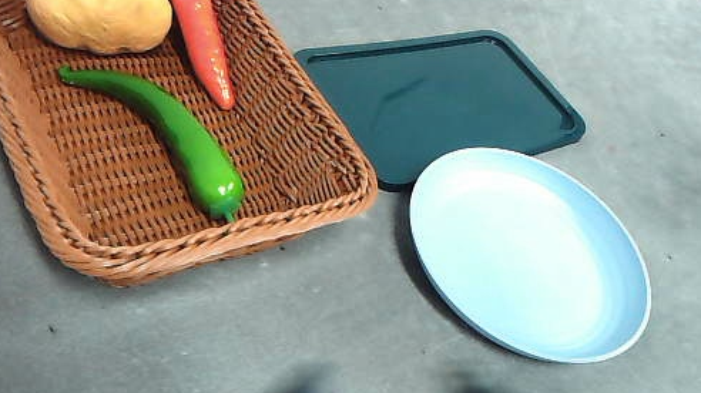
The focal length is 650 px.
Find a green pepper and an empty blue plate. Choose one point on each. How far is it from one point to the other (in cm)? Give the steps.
Green pepper: at (165, 130), depth ≈ 41.6 cm
Empty blue plate: at (527, 254), depth ≈ 51.5 cm
Gap across the image ≈ 26.6 cm
Depth gap = 51.5 - 41.6 = 9.9 cm
Straight-line distance = sqrt(gap across the image^2 + depth gap^2) = sqrt(26.6^2 + 9.9^2) = 28.4 cm
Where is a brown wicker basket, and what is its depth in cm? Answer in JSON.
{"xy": [7, 140], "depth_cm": 34.1}
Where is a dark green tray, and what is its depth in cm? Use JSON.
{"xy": [442, 97], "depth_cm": 60.0}
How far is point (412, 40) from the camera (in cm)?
64.0
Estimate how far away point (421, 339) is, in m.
0.430
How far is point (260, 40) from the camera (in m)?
0.470
